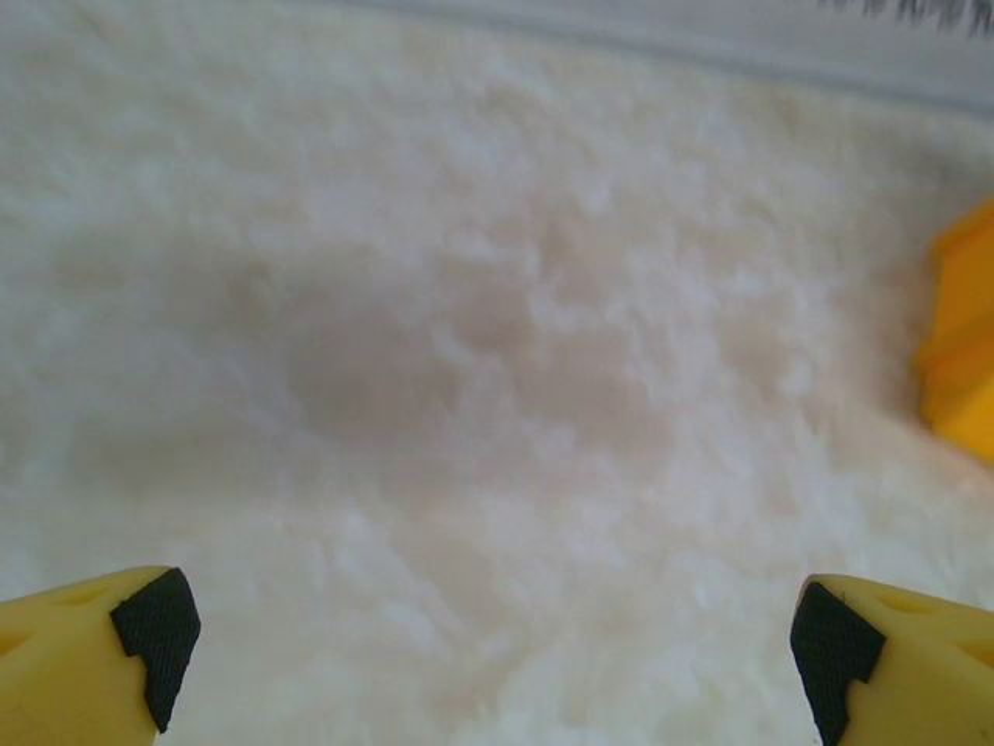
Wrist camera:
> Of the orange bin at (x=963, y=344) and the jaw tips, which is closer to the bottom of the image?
the jaw tips
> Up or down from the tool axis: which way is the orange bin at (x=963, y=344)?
down
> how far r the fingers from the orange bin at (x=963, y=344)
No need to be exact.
30 centimetres
